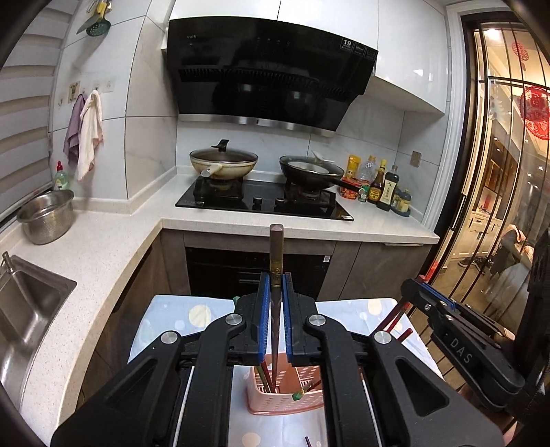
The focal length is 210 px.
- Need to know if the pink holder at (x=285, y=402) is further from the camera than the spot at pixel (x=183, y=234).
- no
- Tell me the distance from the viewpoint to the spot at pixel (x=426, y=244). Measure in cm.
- around 91.3 cm
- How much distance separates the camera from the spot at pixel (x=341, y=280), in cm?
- around 92.9 cm
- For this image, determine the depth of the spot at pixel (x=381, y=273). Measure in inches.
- around 37.3 in
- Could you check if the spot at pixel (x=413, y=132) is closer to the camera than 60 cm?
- no
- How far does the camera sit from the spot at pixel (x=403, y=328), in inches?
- around 17.6 in
